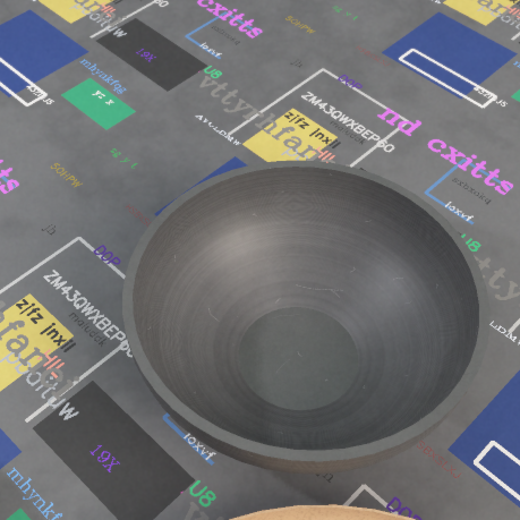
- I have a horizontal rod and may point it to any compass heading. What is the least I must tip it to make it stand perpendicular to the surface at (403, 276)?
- 47°
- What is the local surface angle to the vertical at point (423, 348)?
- 48°
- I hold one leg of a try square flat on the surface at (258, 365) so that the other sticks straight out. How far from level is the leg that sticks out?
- 90°
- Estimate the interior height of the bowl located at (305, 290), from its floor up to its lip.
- 0.058 m
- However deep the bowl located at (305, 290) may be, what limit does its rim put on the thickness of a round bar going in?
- 0.160 m
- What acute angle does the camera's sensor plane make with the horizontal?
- 38°
